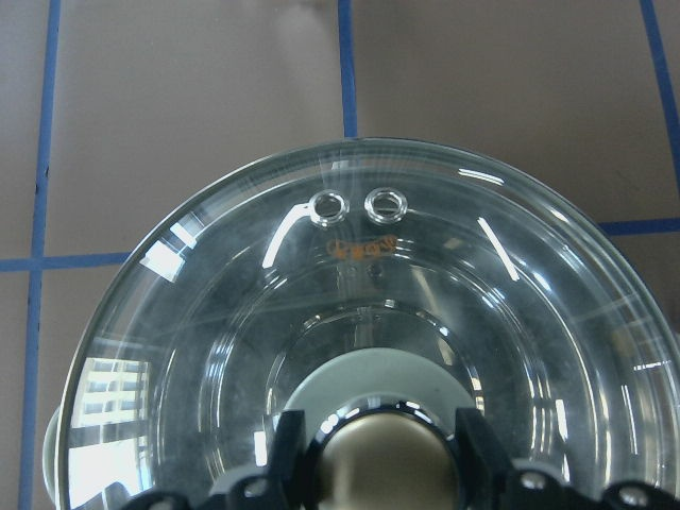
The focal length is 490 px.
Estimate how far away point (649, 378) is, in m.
0.18
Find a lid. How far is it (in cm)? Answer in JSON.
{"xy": [324, 252], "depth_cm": 20.7}
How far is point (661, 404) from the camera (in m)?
0.18
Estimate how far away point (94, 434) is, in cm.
18.6
